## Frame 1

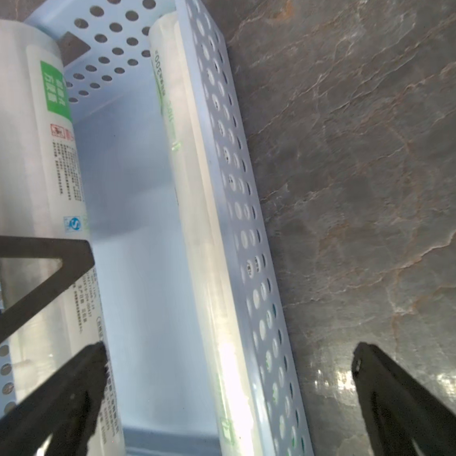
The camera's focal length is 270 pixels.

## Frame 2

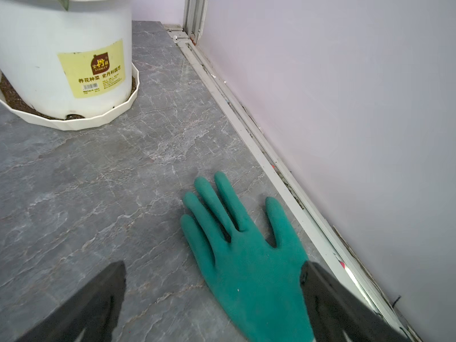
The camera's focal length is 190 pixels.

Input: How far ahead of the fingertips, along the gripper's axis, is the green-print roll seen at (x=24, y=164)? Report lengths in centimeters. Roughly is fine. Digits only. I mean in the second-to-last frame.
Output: 8
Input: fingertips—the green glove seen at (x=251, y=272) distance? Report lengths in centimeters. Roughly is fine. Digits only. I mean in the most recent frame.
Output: 11
